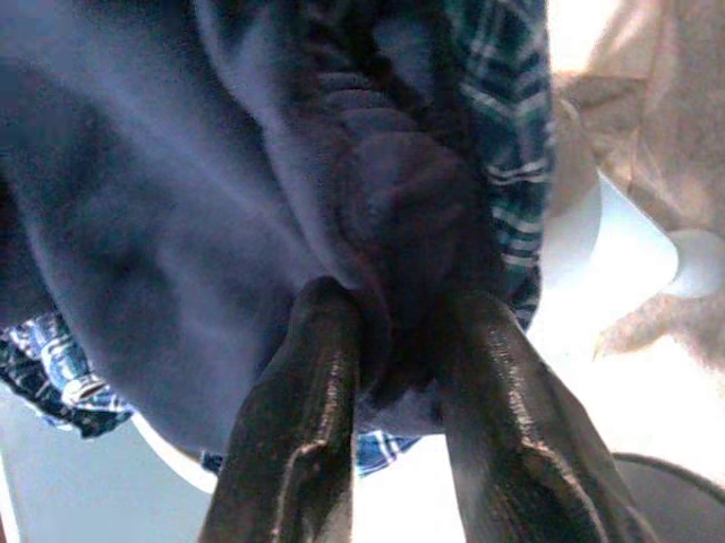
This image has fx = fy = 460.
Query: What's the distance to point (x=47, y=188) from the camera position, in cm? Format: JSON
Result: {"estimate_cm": 12.1}
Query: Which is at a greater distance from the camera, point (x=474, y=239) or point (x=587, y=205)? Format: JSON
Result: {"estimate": "point (x=587, y=205)"}
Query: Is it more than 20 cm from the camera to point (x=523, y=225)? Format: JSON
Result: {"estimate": false}
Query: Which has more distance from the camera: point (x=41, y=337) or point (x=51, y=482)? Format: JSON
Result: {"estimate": "point (x=51, y=482)"}
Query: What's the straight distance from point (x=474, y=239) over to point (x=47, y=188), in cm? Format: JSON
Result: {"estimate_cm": 11.2}
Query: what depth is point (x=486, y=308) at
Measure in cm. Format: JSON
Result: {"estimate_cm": 7.9}
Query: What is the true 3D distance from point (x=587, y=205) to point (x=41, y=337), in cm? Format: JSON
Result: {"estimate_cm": 38.2}
